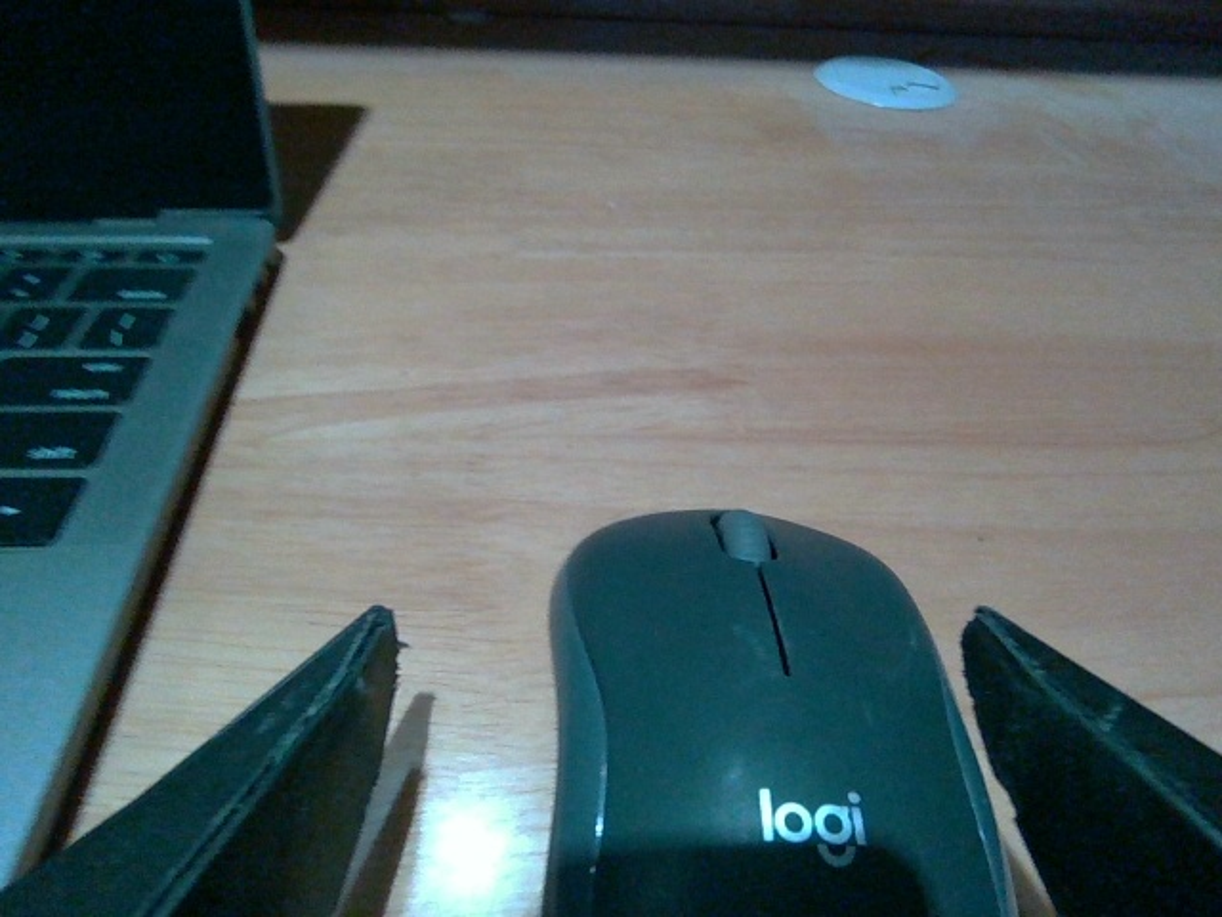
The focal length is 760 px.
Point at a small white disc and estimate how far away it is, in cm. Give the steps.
Position in the image: (883, 81)
Edges: (813, 75), (956, 91)
Size in the image = sqrt((956 - 813)**2 + (91 - 75)**2) = 144 px
Physical size ~ 7.0 cm
Distance = focal length * physical size / size in the image = 760 * 7.0 / 144 = 36.9 cm
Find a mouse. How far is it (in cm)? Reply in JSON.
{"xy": [764, 747], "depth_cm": 9.0}
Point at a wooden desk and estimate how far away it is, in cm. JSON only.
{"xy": [631, 344], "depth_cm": 20.7}
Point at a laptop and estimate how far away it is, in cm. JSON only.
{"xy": [96, 383], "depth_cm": 16.4}
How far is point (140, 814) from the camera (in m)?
0.07
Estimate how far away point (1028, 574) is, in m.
0.16
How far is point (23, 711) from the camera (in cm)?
11.1
